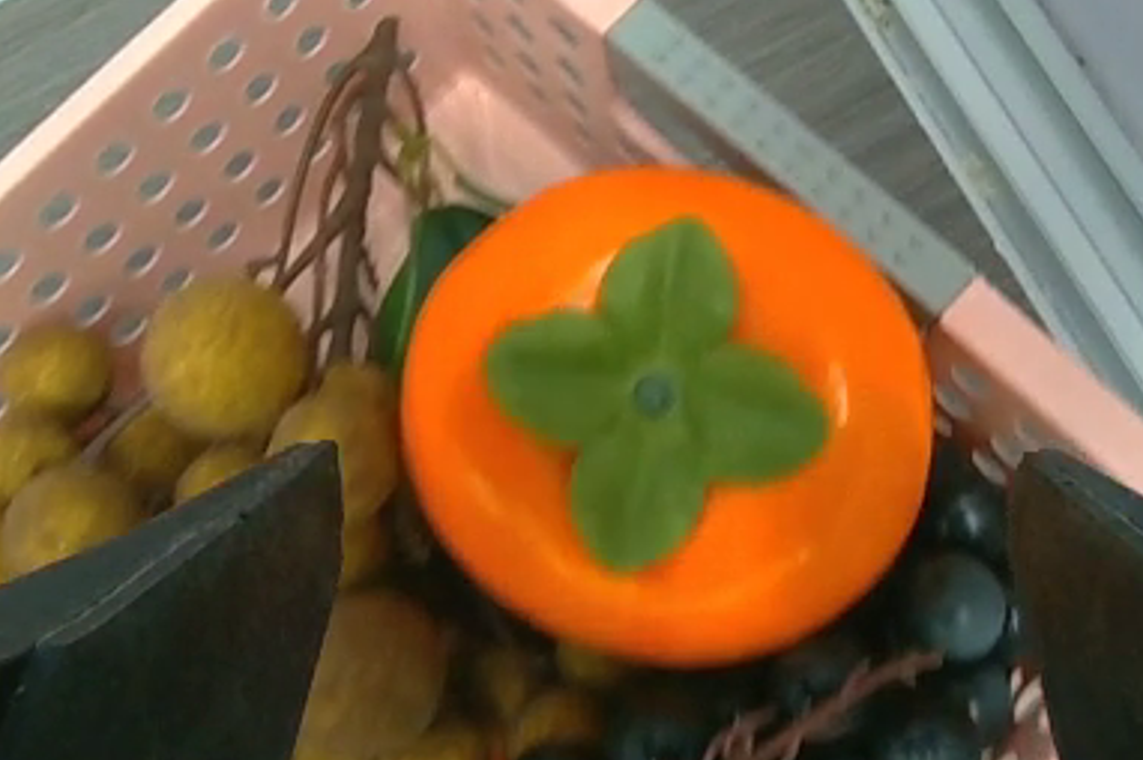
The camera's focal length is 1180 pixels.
Perspective aside, which is smaller, the yellow fruit at (219,357) or the green leaf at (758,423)? Answer: The green leaf
For the pink basket at (561,73) to end up at the green leaf, does it shift right or left? Answer: Right
Across the image, toward the pink basket at (561,73), which way does the yellow fruit at (219,357) need to go? Left or right? Answer: Right
If the green leaf is the reference, is the pink basket at (561,73) farther from the camera or closer? Answer: Farther
Up or down in the image: which way must the pink basket at (561,73) move to reach the green leaf? Answer: Down
To reach the yellow fruit at (219,357), which vertical direction in the picture must the pink basket at (561,73) travel? Answer: Down
